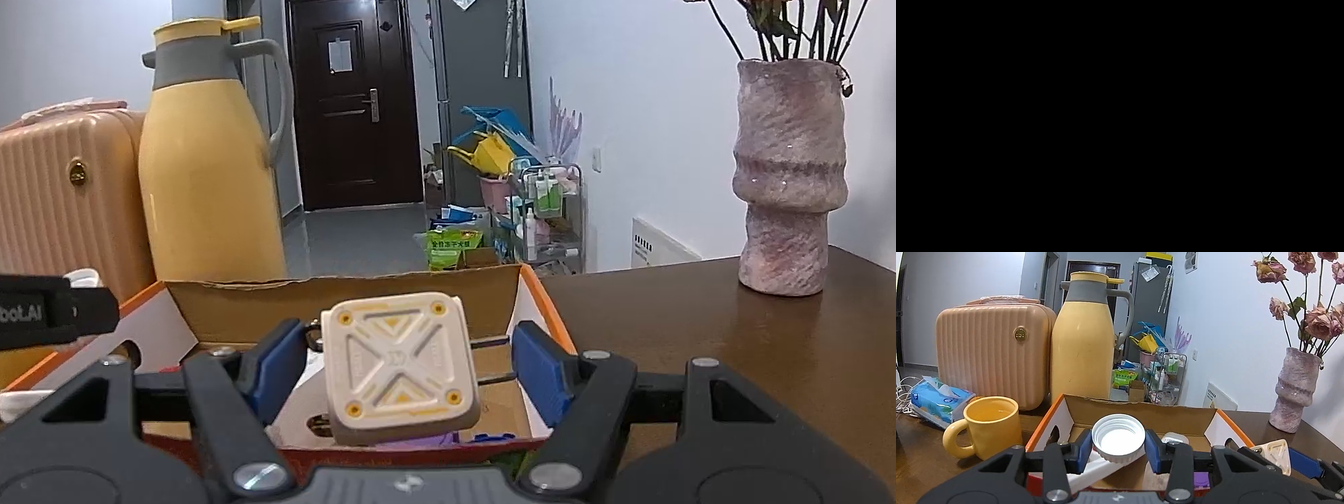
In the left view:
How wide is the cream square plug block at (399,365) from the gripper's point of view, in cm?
Somewhere near 3.9 cm.
